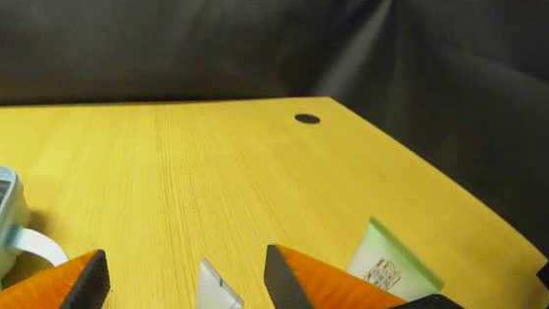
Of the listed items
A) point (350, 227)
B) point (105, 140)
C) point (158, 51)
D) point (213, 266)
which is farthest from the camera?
point (158, 51)

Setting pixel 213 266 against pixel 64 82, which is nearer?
pixel 213 266

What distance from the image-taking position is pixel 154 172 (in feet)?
1.344

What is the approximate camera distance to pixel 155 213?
0.336 meters

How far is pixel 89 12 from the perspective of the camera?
473 millimetres

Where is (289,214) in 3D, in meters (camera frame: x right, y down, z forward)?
(0.021, 0.082, 0.378)

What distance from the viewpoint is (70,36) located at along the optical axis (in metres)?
0.485

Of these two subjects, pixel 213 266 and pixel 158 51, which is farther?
pixel 158 51

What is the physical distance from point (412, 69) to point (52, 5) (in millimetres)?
838

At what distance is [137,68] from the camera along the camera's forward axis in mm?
587

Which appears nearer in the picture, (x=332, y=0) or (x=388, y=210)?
(x=388, y=210)

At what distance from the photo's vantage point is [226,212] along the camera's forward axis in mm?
363

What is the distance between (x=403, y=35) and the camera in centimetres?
73.5

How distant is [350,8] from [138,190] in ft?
2.200

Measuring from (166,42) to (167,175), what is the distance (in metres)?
0.343

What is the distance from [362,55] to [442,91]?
0.777ft

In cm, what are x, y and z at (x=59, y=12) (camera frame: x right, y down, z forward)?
(-40.1, -31.2, 44.6)

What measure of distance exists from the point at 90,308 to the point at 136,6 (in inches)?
23.70

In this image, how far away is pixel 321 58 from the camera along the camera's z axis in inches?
29.23

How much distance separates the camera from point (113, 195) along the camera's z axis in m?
0.347

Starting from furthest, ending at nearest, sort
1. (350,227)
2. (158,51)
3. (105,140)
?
(158,51), (105,140), (350,227)

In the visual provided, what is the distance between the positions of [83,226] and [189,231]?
116 millimetres

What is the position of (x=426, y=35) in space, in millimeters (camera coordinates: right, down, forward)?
(414, -320, 699)
